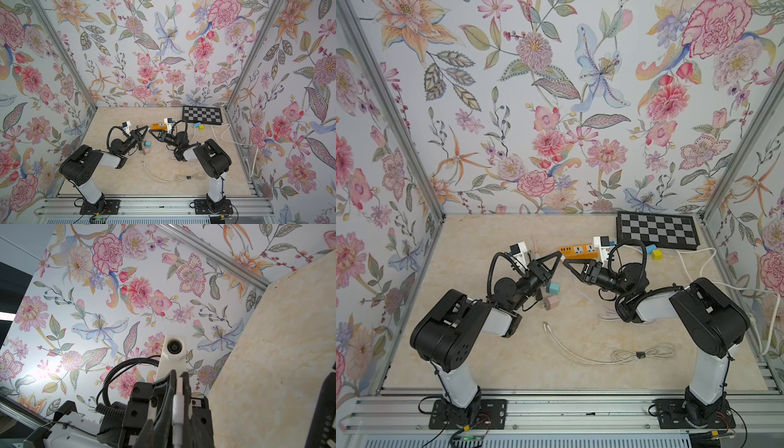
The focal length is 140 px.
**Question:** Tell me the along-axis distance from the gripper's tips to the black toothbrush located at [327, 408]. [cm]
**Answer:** Roughly 7.7 centimetres.

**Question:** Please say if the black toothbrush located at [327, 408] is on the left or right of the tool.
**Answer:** I'm going with right.

